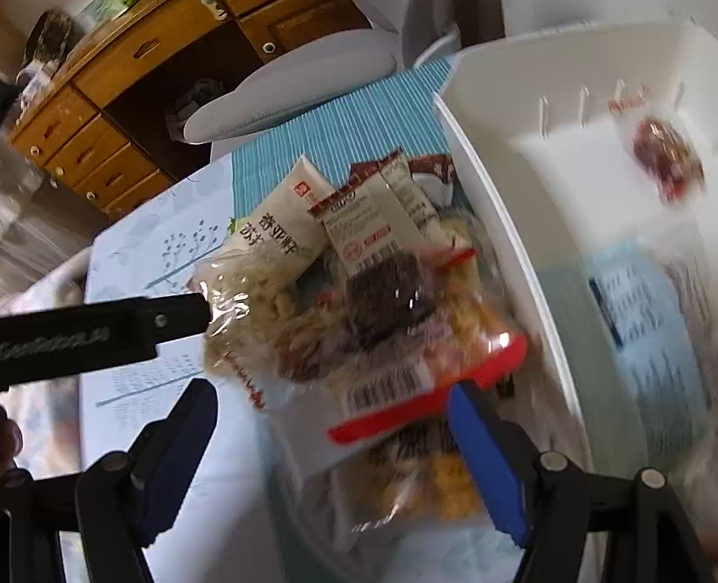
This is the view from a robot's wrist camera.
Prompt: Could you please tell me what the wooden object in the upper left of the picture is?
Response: A desk with drawers.

Prompt: What's the range from the camera to the point at (398, 174) (centimeters)?
Response: Approx. 20.3 centimeters.

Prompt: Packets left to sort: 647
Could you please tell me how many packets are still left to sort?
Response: There are 647 packets left to sort.

Prompt: Estimate the true distance between the white bin at (512, 253) and the red strip at (394, 402). In centimeters, please.
Response: Approx. 7.5 centimeters.

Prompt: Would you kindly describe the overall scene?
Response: A gripper is held over a pile of packaged snacks on a table with a light blue patterned covering. To the right is a white container with a few packets inside, and a wooden desk and a grey chair stand in the background.

Prompt: What's the camera's distance to the white bin at (512, 253) (centimeters)?
Response: Approx. 14.2 centimeters.

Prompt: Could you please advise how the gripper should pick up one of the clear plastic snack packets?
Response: Gently, without crushing the contents.

Prompt: How far back from the lens is the red strip at (394, 402) (centimeters)?
Response: Approx. 14.8 centimeters.

